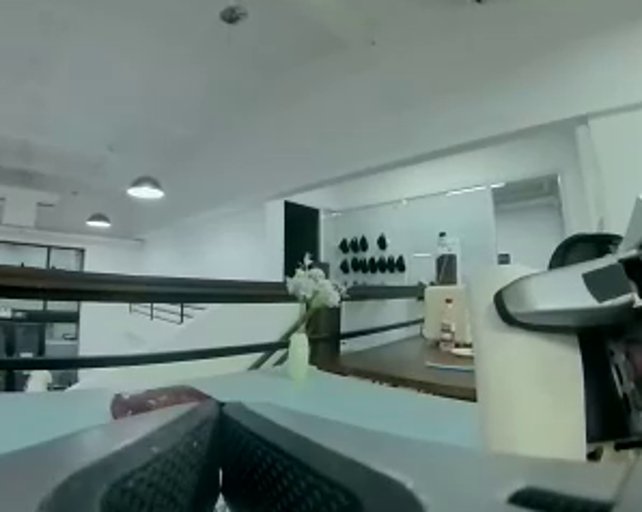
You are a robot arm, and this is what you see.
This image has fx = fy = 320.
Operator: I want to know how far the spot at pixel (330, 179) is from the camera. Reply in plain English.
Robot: Somewhere near 3.38 m.
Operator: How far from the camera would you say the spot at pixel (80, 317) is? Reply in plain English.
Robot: Looks like 5.34 m.
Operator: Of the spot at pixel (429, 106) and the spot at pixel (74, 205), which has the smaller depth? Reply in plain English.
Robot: The spot at pixel (429, 106), by the look of it.
